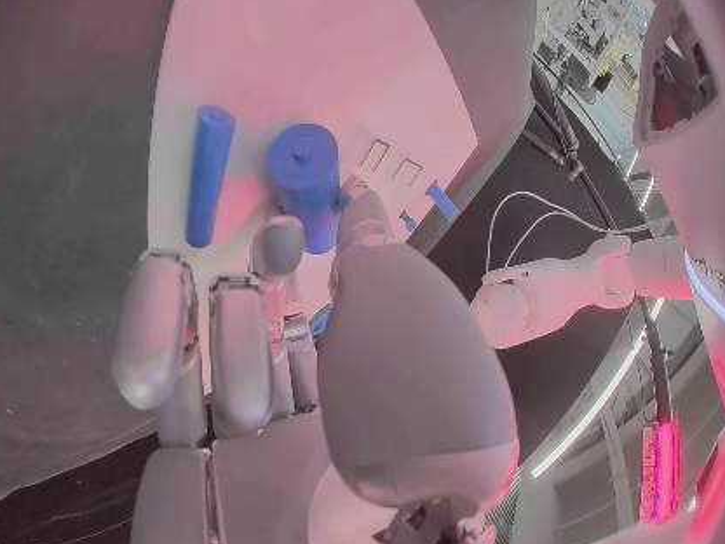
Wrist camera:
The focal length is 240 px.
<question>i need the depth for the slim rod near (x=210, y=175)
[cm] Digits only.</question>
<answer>7.8</answer>
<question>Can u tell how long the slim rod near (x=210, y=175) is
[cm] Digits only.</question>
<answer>4.9</answer>
